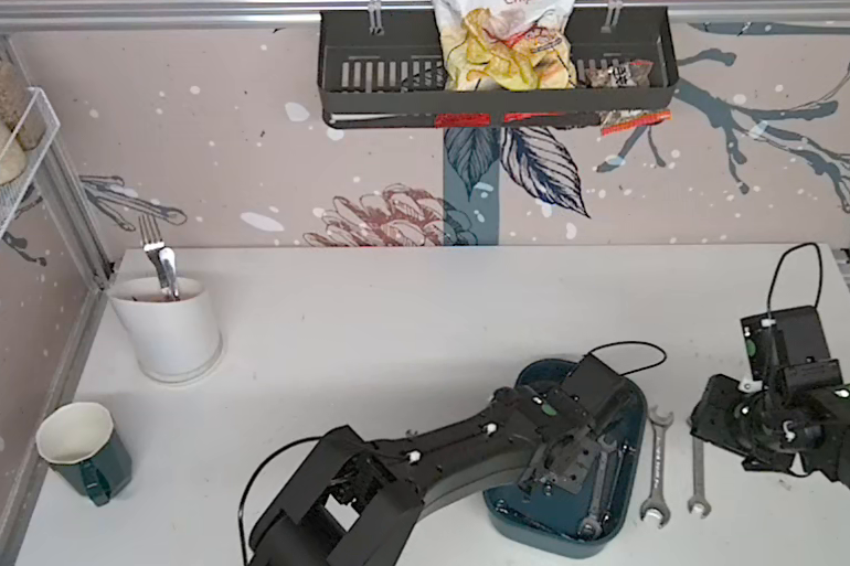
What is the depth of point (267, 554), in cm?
59.3
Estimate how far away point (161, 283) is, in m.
1.082
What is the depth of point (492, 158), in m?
1.172
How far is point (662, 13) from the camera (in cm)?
92.0
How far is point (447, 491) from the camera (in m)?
0.632
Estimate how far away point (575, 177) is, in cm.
119.9
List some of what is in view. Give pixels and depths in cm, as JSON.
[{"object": "small silver wrench", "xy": [698, 501], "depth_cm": 97.2}, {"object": "white utensil holder", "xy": [176, 341], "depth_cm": 102.9}, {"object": "green ceramic mug", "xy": [78, 439], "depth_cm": 96.3}, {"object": "black wire basket", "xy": [378, 67], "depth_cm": 96.1}, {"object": "metal fork", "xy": [161, 254], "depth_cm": 107.7}]
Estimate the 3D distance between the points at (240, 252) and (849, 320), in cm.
91.9
